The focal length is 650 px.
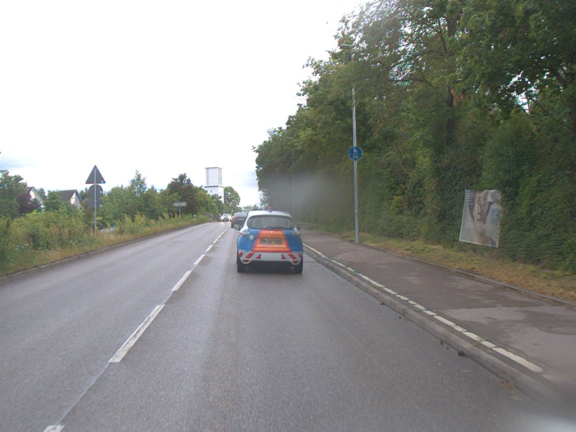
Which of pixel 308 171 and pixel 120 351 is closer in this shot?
pixel 120 351

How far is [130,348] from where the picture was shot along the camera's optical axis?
24.0ft

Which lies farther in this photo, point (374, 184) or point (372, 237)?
point (374, 184)

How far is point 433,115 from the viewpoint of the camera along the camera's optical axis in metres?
22.6

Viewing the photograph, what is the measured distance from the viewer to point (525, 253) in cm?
1591

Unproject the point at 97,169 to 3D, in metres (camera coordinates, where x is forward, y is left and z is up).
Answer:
(26.72, 7.89, 1.84)

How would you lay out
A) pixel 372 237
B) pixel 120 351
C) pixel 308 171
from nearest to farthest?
pixel 120 351, pixel 372 237, pixel 308 171

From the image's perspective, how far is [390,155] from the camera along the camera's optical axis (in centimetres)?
3303

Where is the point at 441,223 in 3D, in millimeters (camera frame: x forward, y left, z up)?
(22442, -5198, -245)

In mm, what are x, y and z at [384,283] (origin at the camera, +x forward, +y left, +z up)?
(13655, -1993, -1324)

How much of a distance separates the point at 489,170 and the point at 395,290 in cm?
795

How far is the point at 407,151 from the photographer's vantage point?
33.1 metres

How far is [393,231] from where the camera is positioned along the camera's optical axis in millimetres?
29685

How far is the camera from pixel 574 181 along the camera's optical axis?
14845 millimetres

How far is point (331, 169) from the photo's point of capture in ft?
161

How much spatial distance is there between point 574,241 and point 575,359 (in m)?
7.74

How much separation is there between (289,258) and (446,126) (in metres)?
9.46

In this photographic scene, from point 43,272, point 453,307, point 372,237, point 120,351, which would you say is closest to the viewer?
point 120,351

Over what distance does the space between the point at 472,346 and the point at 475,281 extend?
20.6 feet

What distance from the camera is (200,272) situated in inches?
644

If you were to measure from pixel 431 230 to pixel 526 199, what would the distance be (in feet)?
25.6

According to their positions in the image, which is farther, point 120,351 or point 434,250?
point 434,250

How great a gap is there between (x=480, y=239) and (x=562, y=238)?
4.73 metres
